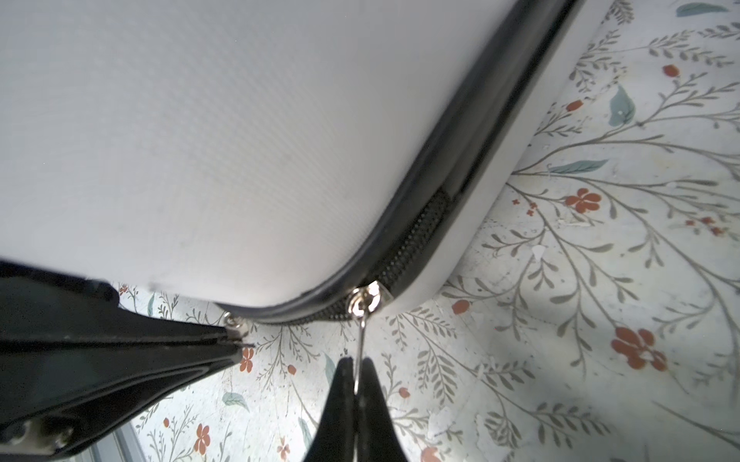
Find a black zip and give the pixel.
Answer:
(404,247)

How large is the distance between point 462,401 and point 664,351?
0.095 metres

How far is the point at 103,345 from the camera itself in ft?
0.298

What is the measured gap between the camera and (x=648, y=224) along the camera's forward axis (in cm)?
13.9

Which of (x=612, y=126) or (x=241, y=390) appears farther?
(x=241, y=390)

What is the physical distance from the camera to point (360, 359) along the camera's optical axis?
0.093 meters

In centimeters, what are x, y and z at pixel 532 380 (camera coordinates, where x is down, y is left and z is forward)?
(7.7, -9.2, 13.6)

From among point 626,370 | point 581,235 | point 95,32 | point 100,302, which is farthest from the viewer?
point 581,235

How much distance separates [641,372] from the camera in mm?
121

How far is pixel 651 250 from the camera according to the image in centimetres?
13.5

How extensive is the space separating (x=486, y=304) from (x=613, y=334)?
0.189 ft

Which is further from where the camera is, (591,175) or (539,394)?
(591,175)

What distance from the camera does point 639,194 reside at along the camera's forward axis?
0.145 m

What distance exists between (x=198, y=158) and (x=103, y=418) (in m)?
0.130

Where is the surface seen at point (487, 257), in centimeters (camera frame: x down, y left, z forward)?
(2.0, -8.4, 16.7)

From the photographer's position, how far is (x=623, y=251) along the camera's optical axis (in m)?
0.139

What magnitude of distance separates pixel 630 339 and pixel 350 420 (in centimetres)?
14.8

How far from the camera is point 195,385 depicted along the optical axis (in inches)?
9.05
